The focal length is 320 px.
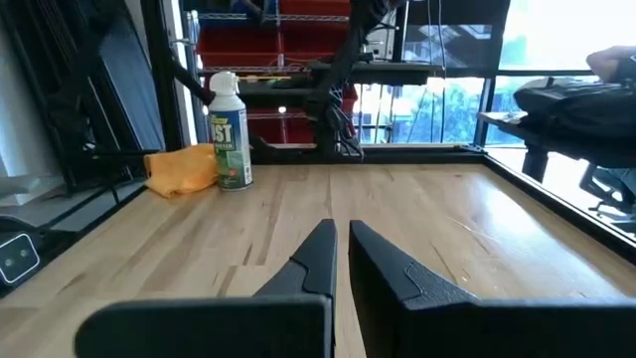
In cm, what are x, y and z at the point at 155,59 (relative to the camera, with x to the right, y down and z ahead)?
(-33.9, -24.9, 65.8)

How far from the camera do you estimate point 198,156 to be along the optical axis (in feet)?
2.16

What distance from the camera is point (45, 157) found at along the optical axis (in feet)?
7.94

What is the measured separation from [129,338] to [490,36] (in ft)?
13.43

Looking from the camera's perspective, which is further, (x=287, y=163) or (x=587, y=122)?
(x=587, y=122)

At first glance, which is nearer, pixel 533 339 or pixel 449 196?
pixel 533 339

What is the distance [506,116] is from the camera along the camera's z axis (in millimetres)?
1445

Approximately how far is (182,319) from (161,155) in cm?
74.9

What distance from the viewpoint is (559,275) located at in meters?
0.37

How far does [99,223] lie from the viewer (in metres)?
0.49

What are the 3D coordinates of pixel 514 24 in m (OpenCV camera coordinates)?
(2.004, -1.595, 3.265)

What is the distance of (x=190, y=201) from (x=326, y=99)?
346 mm

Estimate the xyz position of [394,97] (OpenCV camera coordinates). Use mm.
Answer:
(792, -866, 3403)

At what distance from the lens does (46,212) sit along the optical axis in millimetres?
2225

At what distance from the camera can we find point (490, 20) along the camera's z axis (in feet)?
10.87

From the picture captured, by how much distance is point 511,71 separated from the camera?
3.42m

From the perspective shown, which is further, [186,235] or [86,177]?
[86,177]

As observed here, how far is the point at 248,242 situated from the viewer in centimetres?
43.9

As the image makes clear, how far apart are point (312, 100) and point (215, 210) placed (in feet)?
1.07

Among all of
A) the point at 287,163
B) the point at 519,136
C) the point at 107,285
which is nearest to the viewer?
the point at 107,285

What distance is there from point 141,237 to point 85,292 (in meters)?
0.12

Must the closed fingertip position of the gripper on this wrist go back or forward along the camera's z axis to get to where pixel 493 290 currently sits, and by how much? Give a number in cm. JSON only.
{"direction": "forward", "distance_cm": 23.5}

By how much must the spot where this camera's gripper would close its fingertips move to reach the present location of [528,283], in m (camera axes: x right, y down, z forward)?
(0.222, 0.098, 0.245)

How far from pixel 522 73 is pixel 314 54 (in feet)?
8.17

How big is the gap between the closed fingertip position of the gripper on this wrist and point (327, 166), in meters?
0.63

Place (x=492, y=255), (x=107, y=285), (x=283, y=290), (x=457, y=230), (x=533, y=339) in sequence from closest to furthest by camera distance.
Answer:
(x=533, y=339)
(x=283, y=290)
(x=107, y=285)
(x=492, y=255)
(x=457, y=230)

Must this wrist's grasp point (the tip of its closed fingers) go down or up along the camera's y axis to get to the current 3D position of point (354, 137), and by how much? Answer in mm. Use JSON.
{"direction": "up", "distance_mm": 120}
